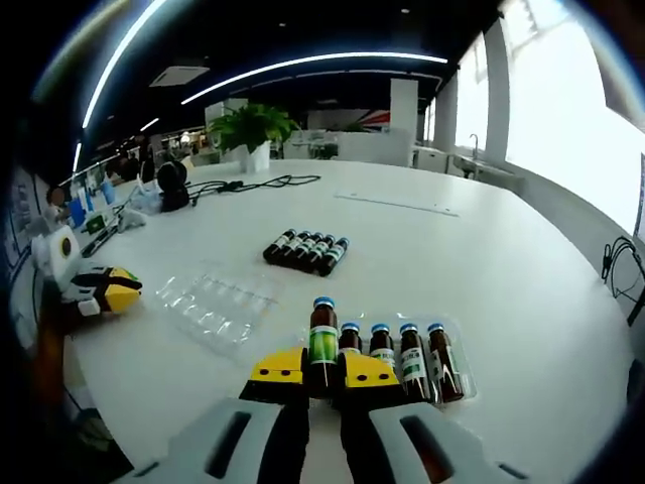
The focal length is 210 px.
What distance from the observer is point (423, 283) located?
233mm

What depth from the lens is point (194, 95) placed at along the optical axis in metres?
3.974

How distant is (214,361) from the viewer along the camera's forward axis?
0.143 metres

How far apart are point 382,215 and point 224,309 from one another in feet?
1.080

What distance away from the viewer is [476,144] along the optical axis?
2.012m

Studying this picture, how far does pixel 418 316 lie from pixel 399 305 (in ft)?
0.078

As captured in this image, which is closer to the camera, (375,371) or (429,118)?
(375,371)

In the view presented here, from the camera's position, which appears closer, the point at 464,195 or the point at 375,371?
the point at 375,371

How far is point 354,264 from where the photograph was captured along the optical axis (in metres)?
0.268

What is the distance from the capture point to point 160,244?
316 millimetres

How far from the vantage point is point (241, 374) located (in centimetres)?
13.7

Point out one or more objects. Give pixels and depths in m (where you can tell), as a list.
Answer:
- empty clear tray [216, 306]
- white tabletop [484, 263]: 0.262 m
- medicine bottle [323, 346]: 0.103 m

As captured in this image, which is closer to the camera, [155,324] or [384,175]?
[155,324]

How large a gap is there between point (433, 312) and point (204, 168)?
4.768ft

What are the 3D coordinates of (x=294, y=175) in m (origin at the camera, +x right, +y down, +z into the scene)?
(-0.131, -0.260, 0.729)

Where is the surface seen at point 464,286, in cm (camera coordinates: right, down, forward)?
(16.4, 4.8, 22.3)

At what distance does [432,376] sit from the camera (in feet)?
0.411

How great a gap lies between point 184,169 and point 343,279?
0.546 metres
